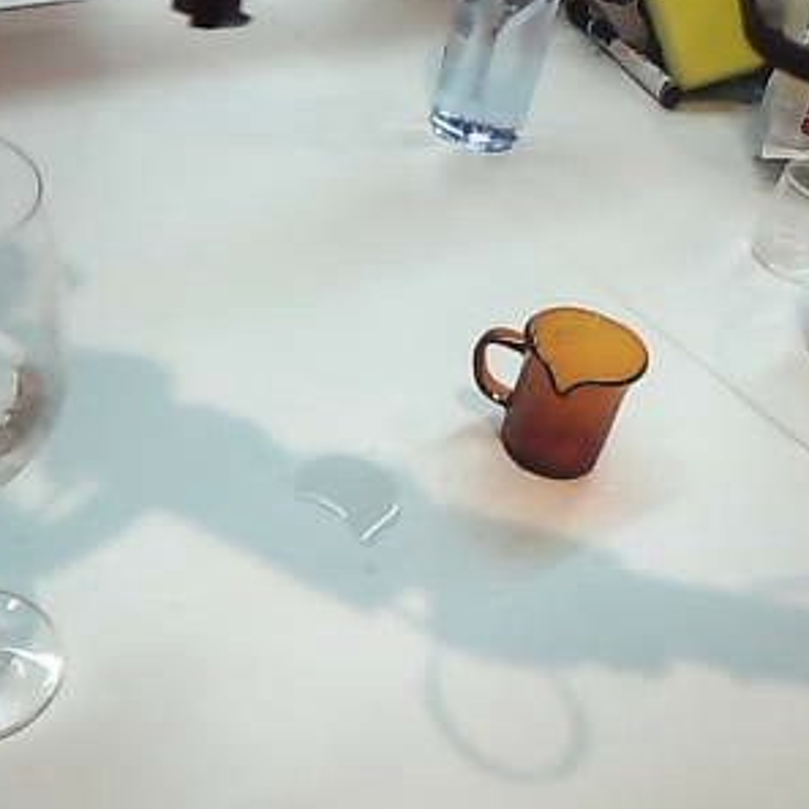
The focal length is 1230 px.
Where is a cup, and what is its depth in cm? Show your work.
Pixel: (587, 358)
Endpoints: (509, 450), (586, 312)
Apparent span = sqrt((586 - 509)^2 + (450 - 312)^2) = 158 px
True span ≈ 7.6 cm
Depth = focal length * true span / apparent span = 1230 * 7.6 / 158 = 59.2 cm
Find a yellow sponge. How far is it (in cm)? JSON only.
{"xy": [695, 14], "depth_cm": 89.3}
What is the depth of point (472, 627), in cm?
52.1
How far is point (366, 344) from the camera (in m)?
0.644
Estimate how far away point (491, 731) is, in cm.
48.6
